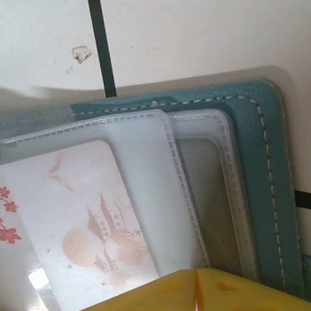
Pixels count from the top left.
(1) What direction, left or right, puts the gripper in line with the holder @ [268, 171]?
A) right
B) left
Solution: A
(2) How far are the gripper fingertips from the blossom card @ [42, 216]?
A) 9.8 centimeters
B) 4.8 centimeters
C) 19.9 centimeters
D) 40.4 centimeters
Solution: B
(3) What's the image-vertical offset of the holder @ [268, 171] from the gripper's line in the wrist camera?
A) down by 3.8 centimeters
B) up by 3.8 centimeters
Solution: B
